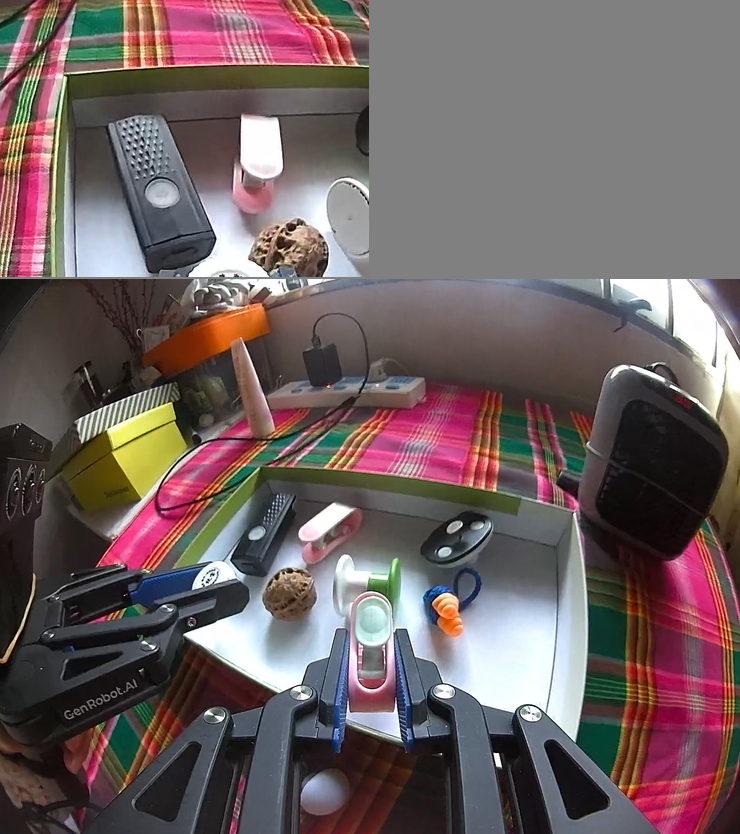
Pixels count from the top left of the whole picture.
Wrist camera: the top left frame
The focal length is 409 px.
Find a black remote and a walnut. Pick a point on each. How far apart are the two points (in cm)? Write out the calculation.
Black remote: pixel (160, 191), depth ≈ 15.1 cm
Walnut: pixel (291, 251), depth ≈ 13.9 cm
Offset across the image ≈ 5.1 cm
Depth offset = 15.1 − 13.9 = 1.2 cm
Total distance = √(offset across the image² + depth offset²) = √(5.1² + 1.2²) = 5.2 cm
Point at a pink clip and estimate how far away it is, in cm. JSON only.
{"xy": [260, 162], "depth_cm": 16.4}
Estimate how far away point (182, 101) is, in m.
0.194
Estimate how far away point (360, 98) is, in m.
0.219
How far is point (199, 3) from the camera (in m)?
0.289
